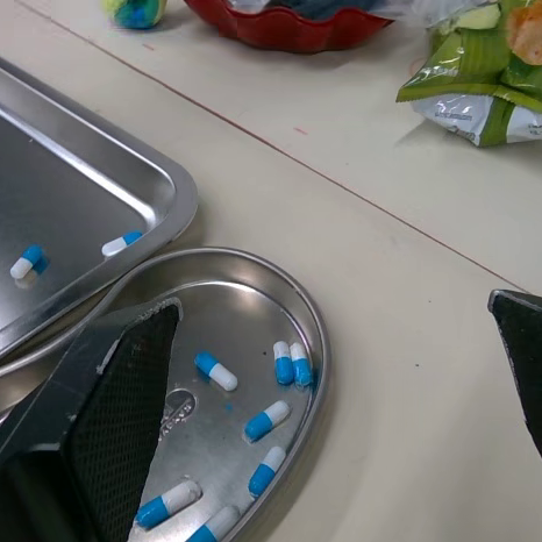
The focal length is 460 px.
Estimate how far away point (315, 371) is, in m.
0.203
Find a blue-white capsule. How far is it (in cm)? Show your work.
Location: (271, 464)
Edges: (251, 494), (281, 448)
Apparent size = sqrt((281 - 251)**2 + (494 - 448)**2) = 55 px
Physical size ~ 2.0 cm
Distance from the camera = focal length * physical size / apparent size = 460 * 2.0 / 55 = 16.7 cm
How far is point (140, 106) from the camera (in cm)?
34.5
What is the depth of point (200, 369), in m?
0.205
